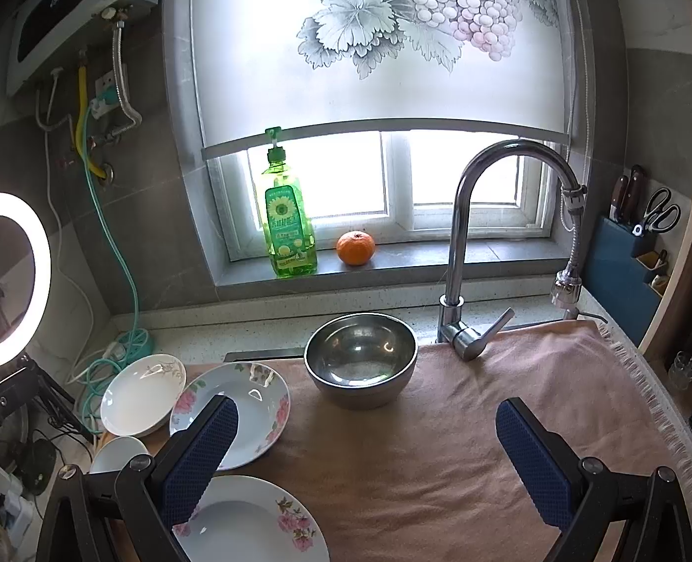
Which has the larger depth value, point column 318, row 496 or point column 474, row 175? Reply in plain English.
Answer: Of point column 318, row 496 and point column 474, row 175, the more remote from the camera is point column 474, row 175.
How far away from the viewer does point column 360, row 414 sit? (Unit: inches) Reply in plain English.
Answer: The estimated depth of point column 360, row 414 from the camera is 14.3 inches.
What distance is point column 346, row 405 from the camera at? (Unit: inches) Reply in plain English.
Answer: Judging by eye, point column 346, row 405 is 13.9 inches from the camera.
